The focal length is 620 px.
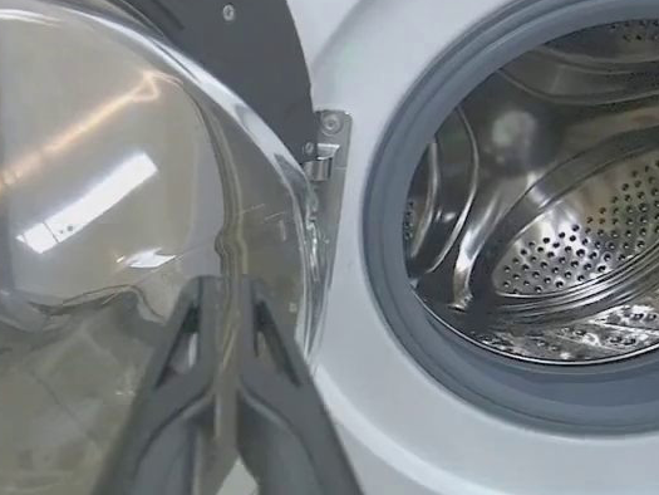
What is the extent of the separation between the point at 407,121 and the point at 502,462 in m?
0.289

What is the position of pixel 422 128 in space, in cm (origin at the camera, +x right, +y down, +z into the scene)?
(6.1, -8.1, 43.4)

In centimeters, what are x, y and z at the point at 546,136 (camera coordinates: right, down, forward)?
(25.9, -13.5, 79.0)

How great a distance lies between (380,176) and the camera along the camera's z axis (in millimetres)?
446

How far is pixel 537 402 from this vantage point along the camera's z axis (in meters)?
0.502

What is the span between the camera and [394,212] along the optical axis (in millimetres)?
457

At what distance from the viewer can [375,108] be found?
43.5cm

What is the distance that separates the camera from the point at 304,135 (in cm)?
38.7

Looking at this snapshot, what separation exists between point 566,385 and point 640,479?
0.092 meters

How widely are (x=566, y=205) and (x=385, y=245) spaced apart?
433mm

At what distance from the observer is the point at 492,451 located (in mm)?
516

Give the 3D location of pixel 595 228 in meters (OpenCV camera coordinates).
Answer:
(0.326, -0.024, 0.816)

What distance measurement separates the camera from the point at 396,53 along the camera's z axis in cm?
42.1

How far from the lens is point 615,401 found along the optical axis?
0.496 meters

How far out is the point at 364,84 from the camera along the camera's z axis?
0.429 meters
